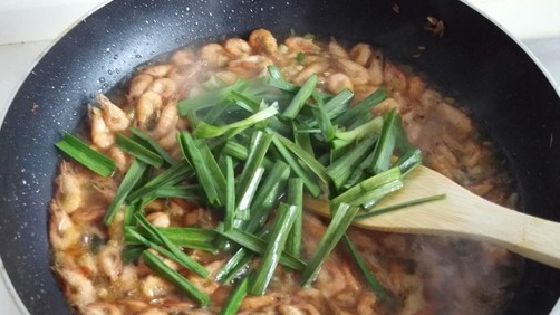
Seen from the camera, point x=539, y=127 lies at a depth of 48.5 cm.
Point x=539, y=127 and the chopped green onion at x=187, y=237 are 19.4 cm apart.
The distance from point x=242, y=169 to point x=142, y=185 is 5.4 cm.
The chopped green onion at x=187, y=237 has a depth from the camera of 46.5 cm.
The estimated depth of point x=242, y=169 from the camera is 48.7 cm.
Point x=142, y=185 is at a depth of 49.0 cm.
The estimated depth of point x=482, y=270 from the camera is 45.9 cm.
